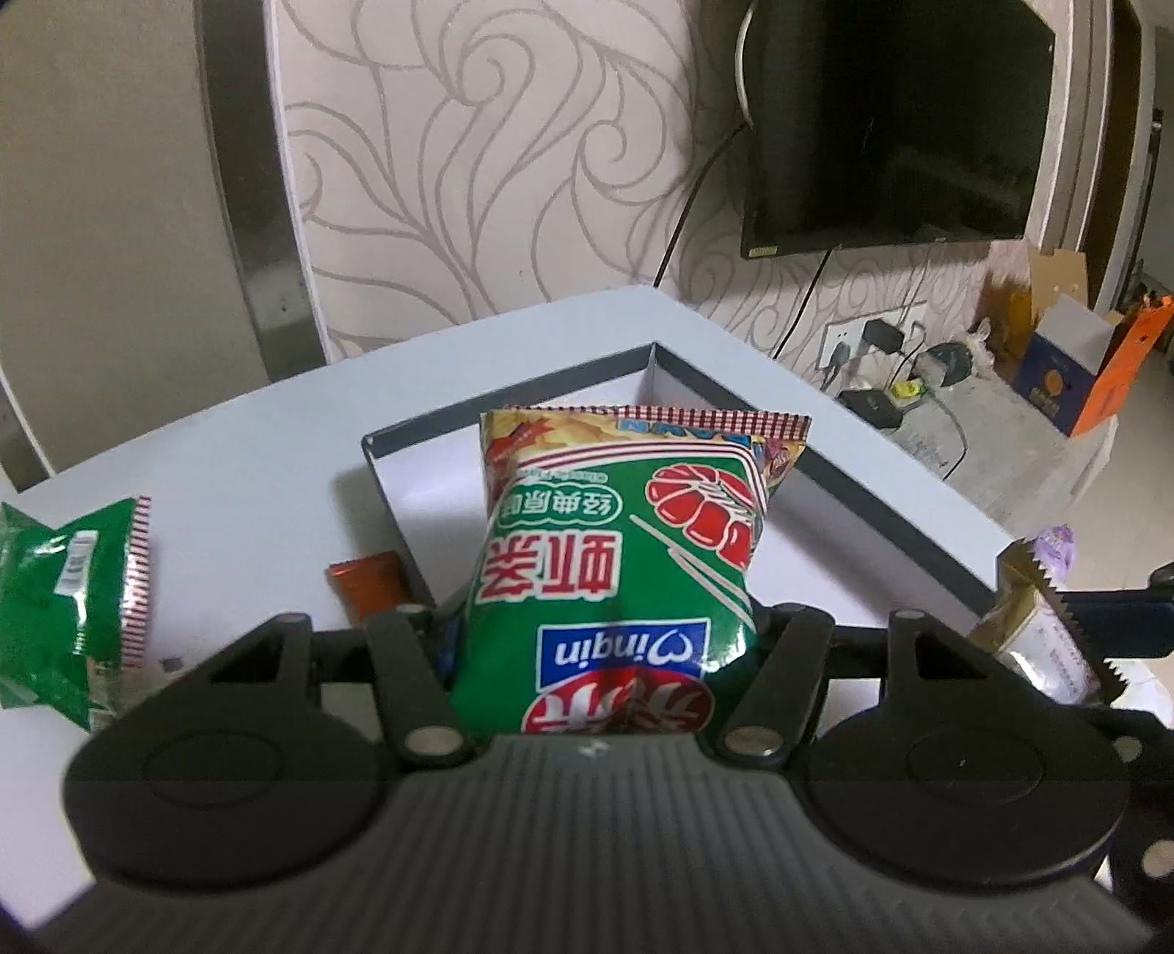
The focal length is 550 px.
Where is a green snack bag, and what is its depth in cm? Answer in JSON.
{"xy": [609, 604], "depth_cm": 9.4}
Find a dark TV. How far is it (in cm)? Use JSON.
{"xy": [899, 120], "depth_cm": 54.1}
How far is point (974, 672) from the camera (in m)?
0.07
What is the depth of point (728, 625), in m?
0.10
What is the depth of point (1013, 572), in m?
0.11
